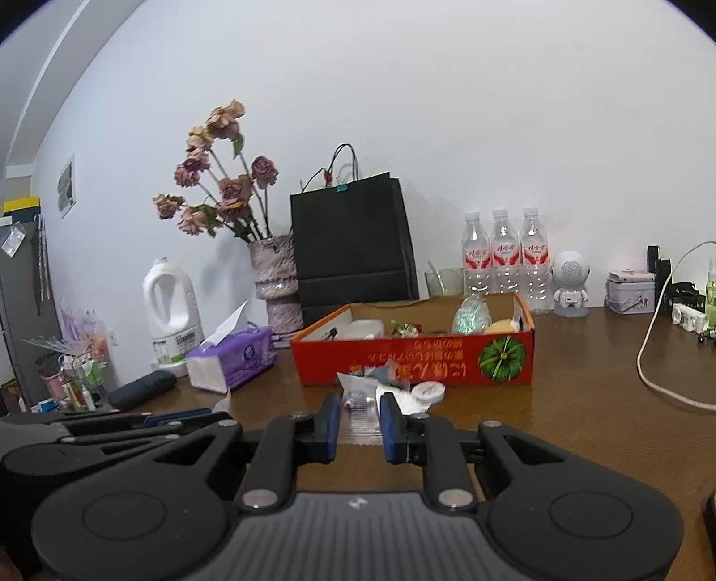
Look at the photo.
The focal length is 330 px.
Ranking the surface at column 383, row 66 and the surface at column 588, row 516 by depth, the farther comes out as the surface at column 383, row 66.
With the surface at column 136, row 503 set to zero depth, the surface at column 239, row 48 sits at 69.7 centimeters.
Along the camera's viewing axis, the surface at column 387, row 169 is 71.7 centimeters out.
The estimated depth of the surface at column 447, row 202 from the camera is 68.9 centimeters.
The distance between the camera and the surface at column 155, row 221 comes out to 106.8 centimeters.
